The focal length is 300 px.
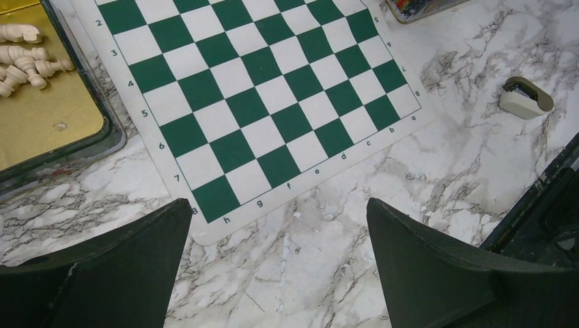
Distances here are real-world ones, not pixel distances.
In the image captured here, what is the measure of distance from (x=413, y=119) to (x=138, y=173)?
1.064ft

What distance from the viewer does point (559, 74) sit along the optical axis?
1.491 ft

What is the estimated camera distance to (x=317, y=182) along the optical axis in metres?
0.330

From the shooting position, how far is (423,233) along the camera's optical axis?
0.319 ft

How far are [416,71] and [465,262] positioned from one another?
14.75 inches

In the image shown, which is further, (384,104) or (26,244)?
(384,104)

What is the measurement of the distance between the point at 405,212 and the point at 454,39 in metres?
0.263

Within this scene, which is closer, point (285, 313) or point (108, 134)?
point (108, 134)

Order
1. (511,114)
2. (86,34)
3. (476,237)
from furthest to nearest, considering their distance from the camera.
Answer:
(511,114), (476,237), (86,34)

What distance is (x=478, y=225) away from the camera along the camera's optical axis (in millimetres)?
370

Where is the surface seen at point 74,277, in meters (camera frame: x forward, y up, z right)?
(0.068, -0.026, -0.051)

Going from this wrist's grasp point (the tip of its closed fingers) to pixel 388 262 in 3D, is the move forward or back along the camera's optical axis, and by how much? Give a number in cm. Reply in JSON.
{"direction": "back", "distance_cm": 3.2}

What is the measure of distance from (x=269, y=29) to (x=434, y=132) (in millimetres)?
244

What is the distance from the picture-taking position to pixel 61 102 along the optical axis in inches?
11.13

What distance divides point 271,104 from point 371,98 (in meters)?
0.127

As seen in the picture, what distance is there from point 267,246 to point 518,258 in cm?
32.3

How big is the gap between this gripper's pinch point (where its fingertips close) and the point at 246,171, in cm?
17.2

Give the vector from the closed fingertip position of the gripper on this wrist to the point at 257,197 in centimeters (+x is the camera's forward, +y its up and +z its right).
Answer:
(16.3, -1.3, -3.0)

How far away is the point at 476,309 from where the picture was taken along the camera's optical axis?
63 millimetres

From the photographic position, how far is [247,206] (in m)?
0.308

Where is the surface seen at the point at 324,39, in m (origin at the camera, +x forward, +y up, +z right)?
(0.365, 0.159, 0.040)

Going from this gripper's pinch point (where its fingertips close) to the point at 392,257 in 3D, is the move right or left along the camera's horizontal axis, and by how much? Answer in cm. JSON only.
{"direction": "right", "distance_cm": 4.6}

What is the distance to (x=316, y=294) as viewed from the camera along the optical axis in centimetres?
30.9

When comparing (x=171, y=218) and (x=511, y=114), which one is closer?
(x=171, y=218)

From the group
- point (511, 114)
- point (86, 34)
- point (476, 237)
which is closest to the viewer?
point (86, 34)

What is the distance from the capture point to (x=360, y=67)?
0.371m

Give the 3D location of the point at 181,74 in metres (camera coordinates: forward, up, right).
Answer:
(0.317, 0.101, -0.119)
